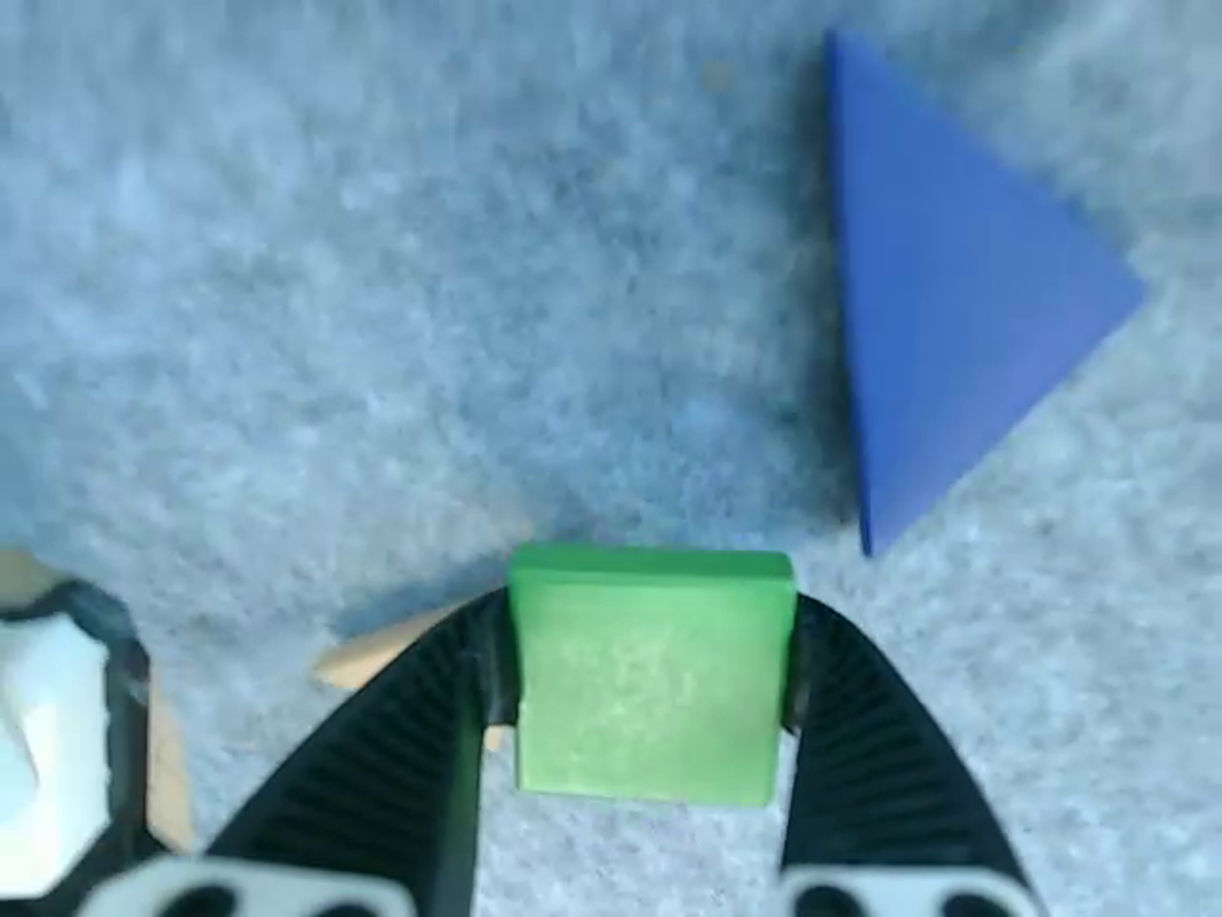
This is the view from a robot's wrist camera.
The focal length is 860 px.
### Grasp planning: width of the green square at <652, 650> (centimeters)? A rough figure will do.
3

